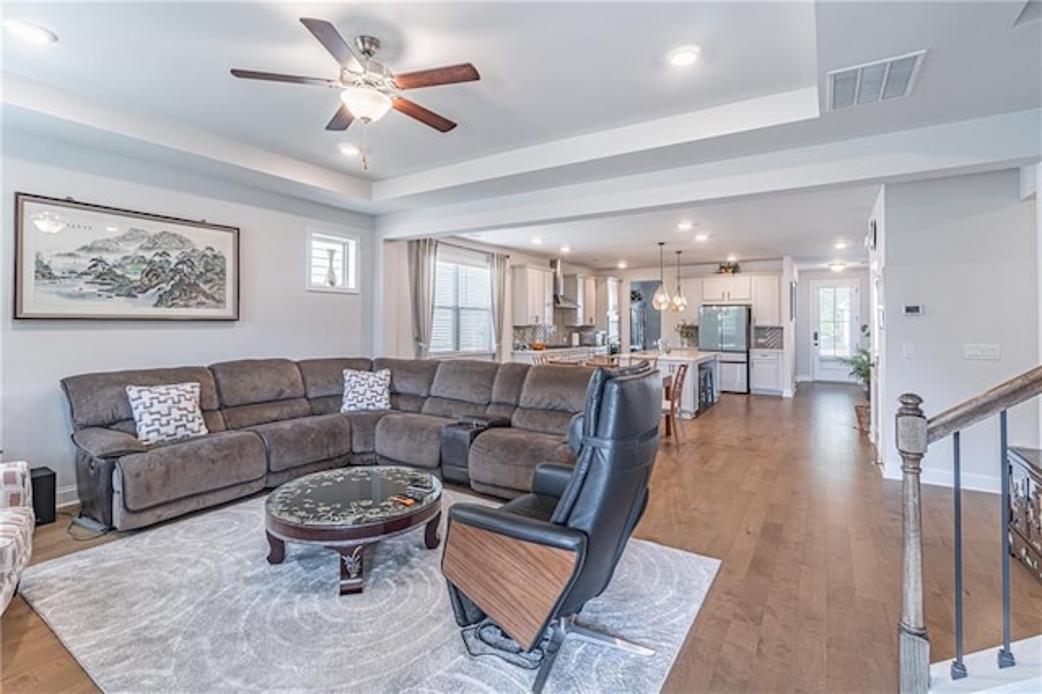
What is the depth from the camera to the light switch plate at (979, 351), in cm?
399.2
